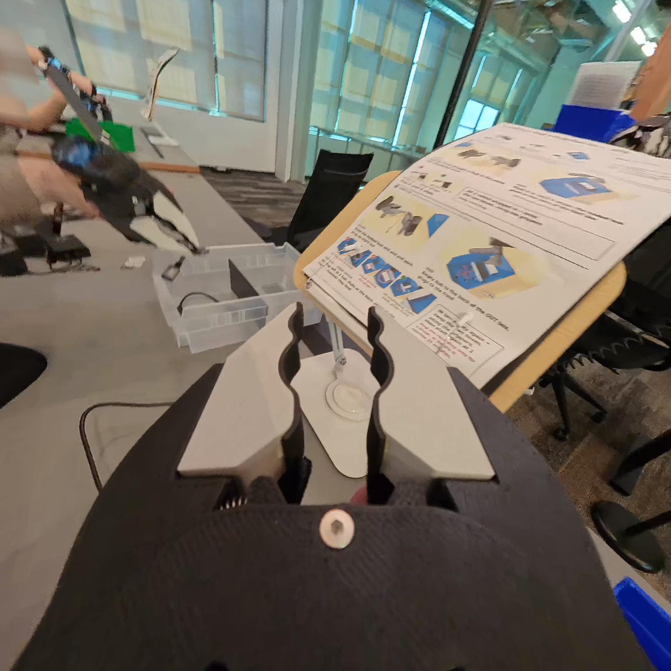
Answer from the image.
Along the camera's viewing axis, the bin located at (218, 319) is 0.47 metres out.
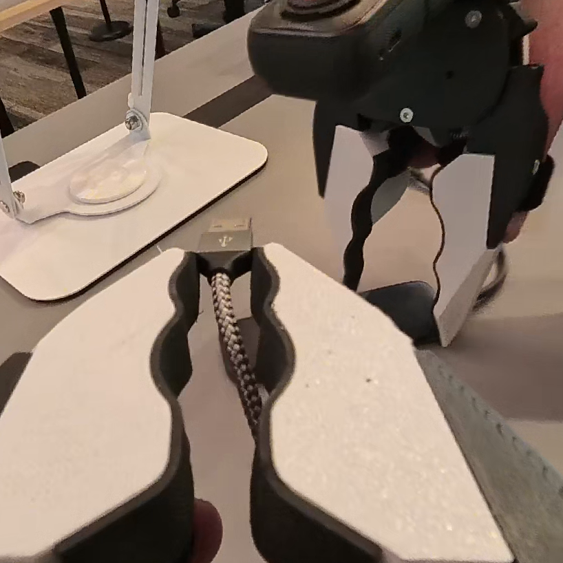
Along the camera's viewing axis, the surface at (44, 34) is 3.18 metres out.
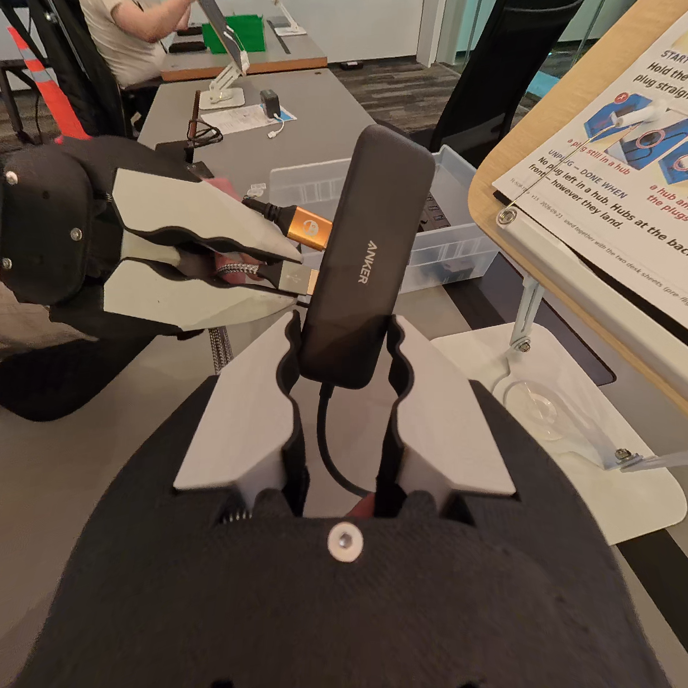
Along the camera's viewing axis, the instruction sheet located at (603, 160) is 0.18 metres out.
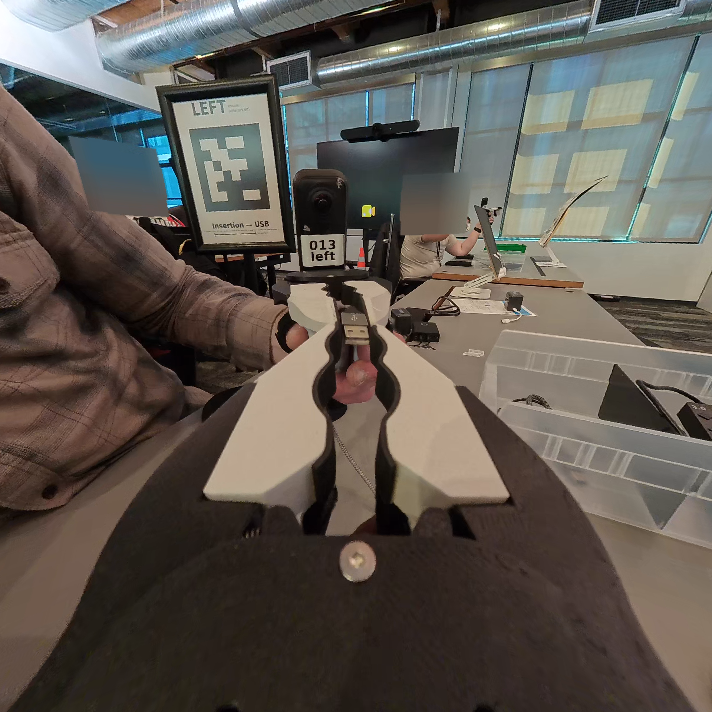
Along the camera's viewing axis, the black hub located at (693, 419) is 0.33 metres out.
